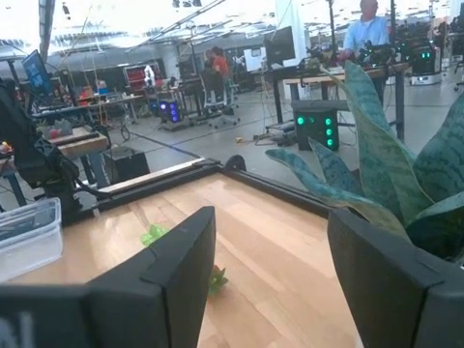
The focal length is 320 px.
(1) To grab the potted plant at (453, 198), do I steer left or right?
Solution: My answer: right.
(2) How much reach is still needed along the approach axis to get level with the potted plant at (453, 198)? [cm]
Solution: Roughly 5.6 cm ahead of the tips.
